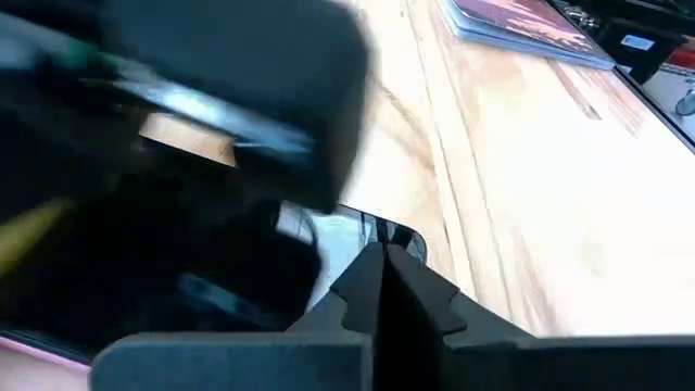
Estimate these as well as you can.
| the spot at column 57, row 34 range from camera | 3.3 in |
| sensor-to-spot at column 236, row 364 distance | 1.4 in |
| the spot at column 321, row 305 z distance from camera | 2.7 in |
